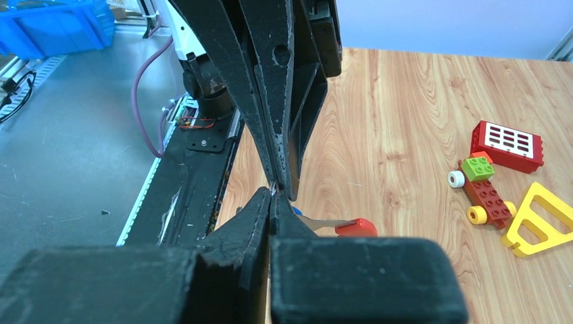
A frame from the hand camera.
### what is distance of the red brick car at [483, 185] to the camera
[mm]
448 mm

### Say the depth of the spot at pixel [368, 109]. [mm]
586 mm

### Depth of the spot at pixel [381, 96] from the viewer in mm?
606 mm

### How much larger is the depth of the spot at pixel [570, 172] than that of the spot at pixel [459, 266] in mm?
86 mm

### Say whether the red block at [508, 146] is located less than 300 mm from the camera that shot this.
no

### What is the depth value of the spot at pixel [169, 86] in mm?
630 mm

